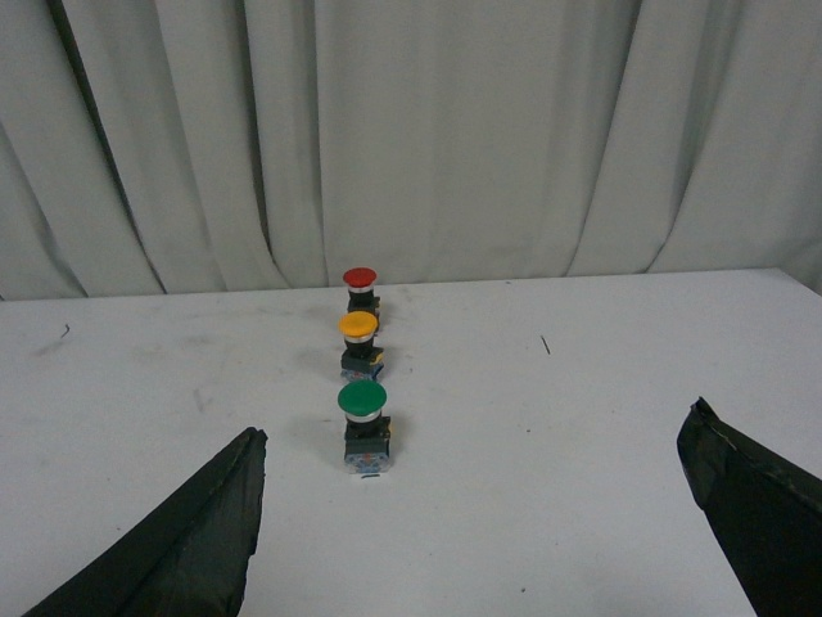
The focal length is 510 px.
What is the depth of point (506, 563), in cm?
36.2
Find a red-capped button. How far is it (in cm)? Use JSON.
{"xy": [357, 277], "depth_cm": 58.3}
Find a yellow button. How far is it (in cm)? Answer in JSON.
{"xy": [357, 324], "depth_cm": 49.1}
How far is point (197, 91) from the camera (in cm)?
54.0
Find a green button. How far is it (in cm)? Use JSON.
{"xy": [364, 397], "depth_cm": 40.2}
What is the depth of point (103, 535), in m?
0.389
